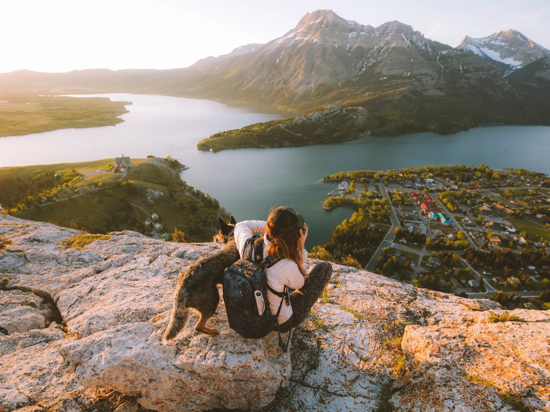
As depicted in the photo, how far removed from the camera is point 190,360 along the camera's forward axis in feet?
9.36

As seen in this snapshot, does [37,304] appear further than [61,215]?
No

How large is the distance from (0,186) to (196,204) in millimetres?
33138

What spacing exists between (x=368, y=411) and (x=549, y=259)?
172 ft

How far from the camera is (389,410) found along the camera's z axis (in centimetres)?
299

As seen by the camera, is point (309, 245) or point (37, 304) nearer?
point (37, 304)

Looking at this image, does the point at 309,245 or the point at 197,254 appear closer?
the point at 197,254

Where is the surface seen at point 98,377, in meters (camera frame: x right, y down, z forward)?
(-2.01, 1.95, 2.71)

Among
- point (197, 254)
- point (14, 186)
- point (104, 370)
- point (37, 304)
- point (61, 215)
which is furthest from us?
point (14, 186)

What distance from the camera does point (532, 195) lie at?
5983 centimetres

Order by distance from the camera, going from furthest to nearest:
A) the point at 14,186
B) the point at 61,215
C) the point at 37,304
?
1. the point at 14,186
2. the point at 61,215
3. the point at 37,304

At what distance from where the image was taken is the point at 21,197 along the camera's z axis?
1524 inches

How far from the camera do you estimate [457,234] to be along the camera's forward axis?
4070 cm

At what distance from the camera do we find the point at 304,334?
13.7ft

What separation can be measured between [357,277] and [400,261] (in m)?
32.6

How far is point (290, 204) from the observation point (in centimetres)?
4744

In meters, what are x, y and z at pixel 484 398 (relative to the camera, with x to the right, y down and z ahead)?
(2.27, 2.09, 2.53)

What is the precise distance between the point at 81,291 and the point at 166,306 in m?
2.29

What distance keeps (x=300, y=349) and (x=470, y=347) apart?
244cm

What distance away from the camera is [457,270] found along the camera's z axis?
1237 inches

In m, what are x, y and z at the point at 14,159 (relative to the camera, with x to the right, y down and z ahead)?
(-70.12, -12.43, 64.68)

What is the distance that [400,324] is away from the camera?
4.65 metres

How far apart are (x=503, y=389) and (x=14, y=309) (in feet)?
24.8
